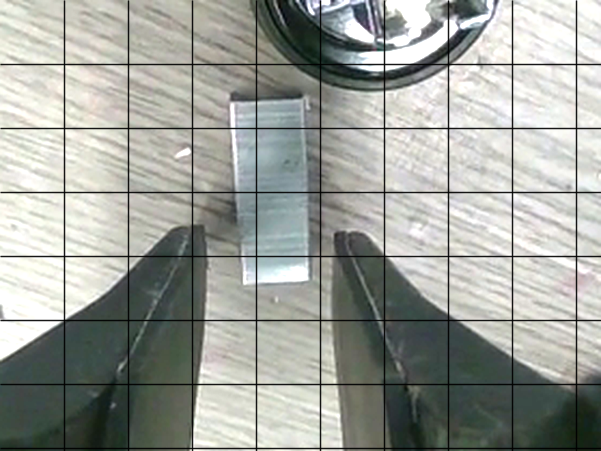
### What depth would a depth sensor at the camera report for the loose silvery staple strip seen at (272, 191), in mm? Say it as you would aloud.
One hundred forty-nine millimetres.

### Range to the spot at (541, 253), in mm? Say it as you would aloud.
One hundred sixty-three millimetres.

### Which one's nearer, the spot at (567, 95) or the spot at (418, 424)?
The spot at (418, 424).

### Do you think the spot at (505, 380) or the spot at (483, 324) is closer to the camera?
The spot at (505, 380).

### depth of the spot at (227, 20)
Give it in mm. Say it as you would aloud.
One hundred thirty-nine millimetres.

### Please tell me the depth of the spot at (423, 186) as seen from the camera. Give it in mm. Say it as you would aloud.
One hundred fifty-five millimetres.

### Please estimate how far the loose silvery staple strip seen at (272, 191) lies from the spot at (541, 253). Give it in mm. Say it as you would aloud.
Fifty-four millimetres.

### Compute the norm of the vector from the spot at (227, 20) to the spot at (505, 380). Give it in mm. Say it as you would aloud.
Eighty millimetres.

